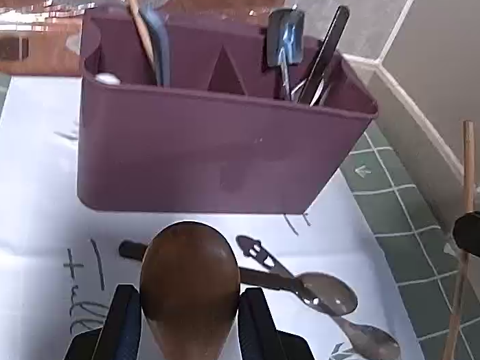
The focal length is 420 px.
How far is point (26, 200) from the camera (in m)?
0.27
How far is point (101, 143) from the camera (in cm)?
23.3
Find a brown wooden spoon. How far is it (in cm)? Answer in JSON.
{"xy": [191, 268], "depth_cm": 12.1}
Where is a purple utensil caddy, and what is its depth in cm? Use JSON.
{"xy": [210, 144], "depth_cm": 24.6}
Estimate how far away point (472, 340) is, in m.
0.26
